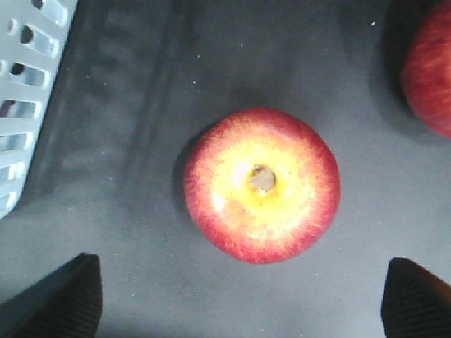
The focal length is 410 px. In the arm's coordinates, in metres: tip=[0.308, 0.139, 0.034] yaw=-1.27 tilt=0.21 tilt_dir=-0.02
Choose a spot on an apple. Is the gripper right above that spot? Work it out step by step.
Apple: at (262, 181)
Going straight down, the gripper lands at: (238, 224)
Gap right in the image ≈ 0.011 m
Gap up in the image ≈ 0.020 m
Image right, in the arm's axes = (cos(yaw), sin(yaw)) = (cos(-1.27), sin(-1.27)) = (0.296, -0.955)
Image up, in the arm's axes = (-sin(yaw), cos(yaw)) = (0.955, 0.296)
Move = gap right * image right + gap up * image up = 0.011 * (0.296, -0.955) + 0.020 * (0.955, 0.296) = (0.022, -0.005) m
New position = tip + move = (0.308, 0.139) + (0.022, -0.005) = (0.330, 0.134) m
Length of the move = sqrt(0.022^2 + (-0.005)^2) = 0.023 m
Lined up (within 0.02 m)? 0.023 >= 0.02, so no
